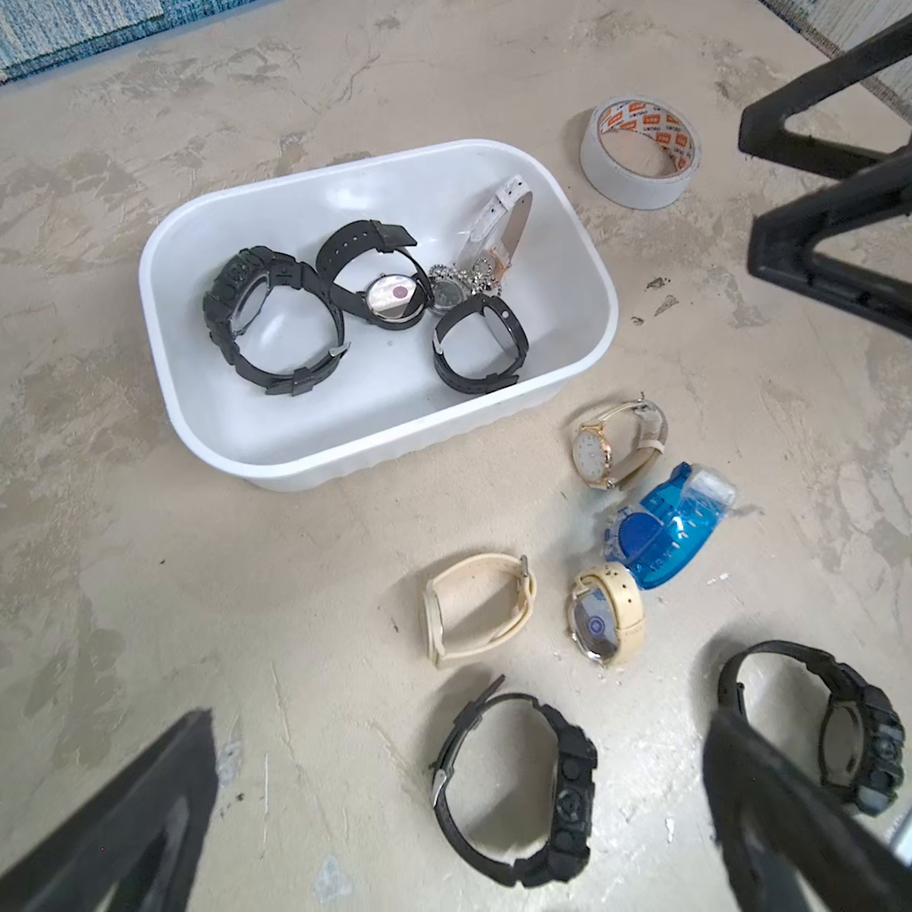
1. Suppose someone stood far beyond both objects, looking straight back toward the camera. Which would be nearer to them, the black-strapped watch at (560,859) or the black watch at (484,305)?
the black watch
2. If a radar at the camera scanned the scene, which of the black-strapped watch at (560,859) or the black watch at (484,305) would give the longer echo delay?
the black watch
